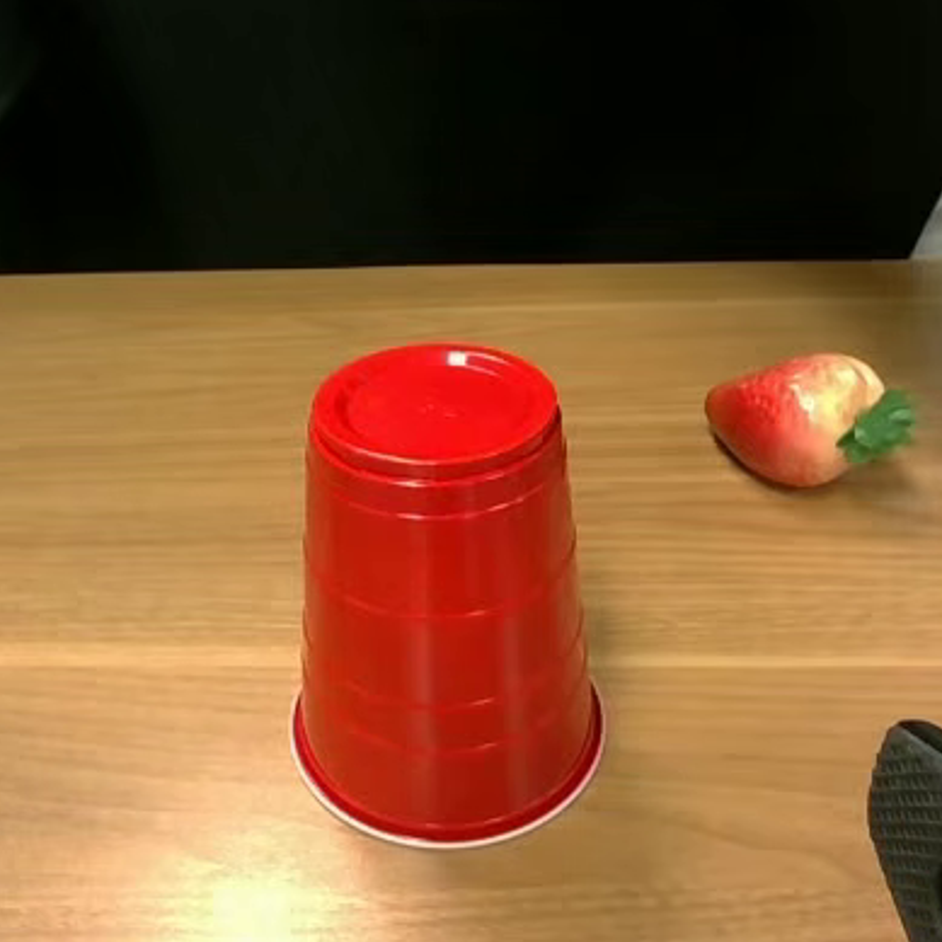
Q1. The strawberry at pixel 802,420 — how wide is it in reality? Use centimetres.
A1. 6.6

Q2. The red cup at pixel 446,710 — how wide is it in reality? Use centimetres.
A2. 7.0

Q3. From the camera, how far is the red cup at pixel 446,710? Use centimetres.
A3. 23.7

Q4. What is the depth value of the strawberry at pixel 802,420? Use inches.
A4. 14.5

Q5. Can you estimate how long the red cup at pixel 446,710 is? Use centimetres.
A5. 13.5

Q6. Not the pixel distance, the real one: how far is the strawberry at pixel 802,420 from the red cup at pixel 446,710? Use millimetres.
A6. 209

